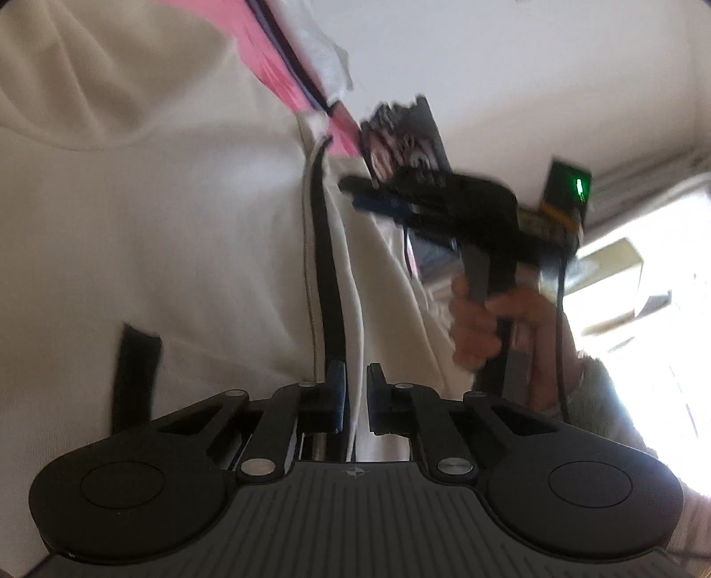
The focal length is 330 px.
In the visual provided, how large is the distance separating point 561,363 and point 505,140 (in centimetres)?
162.9

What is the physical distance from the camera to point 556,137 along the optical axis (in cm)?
141.7

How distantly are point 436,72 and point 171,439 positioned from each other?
158.6cm

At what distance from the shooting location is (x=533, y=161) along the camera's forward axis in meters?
1.529

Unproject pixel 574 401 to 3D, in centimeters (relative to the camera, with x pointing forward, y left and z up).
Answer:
(19.4, -15.3, -7.7)

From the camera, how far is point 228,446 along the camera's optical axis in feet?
0.247

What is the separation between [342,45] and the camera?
43.93 inches

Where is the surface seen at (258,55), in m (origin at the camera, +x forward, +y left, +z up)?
(0.299, 0.114, 0.271)

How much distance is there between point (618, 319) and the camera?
176.1 centimetres

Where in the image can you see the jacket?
(178, 222)

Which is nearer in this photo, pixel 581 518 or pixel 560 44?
pixel 581 518

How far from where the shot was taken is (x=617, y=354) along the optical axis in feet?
6.474

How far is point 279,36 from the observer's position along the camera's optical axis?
364mm

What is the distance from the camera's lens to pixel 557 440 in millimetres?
64

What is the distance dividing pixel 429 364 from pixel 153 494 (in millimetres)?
279

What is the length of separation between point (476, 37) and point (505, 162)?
68.3cm

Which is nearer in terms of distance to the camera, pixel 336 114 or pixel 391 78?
pixel 336 114

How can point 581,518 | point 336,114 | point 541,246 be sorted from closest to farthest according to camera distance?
point 581,518 → point 541,246 → point 336,114
